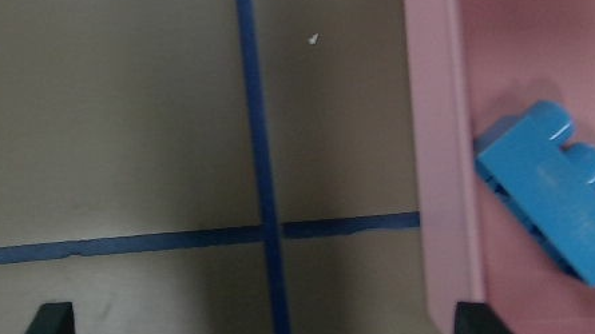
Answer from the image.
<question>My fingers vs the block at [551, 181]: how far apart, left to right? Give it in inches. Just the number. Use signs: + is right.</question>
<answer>6.7</answer>
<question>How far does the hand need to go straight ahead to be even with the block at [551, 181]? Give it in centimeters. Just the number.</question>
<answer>18.3</answer>
